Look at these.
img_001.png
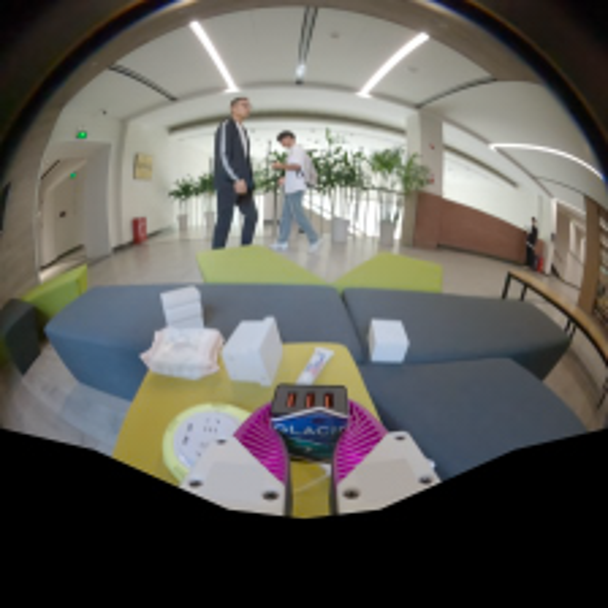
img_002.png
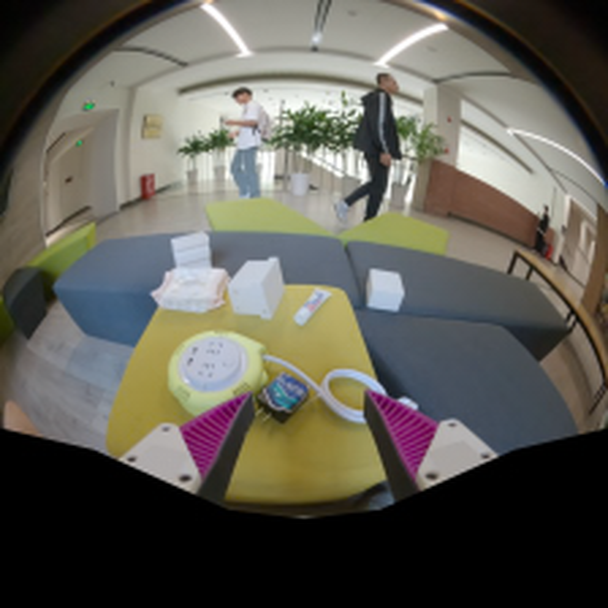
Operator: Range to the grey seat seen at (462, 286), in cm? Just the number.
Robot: 70.5
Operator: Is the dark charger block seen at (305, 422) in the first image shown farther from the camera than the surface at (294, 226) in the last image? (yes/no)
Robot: No
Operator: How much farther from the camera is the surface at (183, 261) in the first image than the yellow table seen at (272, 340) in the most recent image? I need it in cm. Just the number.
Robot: 237.3
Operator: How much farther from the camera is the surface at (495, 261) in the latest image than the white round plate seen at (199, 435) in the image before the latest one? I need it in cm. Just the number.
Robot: 222.3
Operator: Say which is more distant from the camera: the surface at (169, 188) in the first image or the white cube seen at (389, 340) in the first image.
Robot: surface at (169, 188) in the first image
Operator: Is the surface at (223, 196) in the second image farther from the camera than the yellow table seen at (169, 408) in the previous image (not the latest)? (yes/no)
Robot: Yes
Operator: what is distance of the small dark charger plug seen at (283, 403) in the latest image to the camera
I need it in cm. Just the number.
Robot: 27.0
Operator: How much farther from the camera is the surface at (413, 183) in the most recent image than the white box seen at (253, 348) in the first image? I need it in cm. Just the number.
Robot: 375.1
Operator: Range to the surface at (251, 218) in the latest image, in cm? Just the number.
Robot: 114.4
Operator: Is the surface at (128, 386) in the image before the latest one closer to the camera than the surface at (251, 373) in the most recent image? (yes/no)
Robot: No
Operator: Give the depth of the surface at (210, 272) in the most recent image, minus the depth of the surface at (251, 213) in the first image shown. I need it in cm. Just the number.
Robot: -195.2
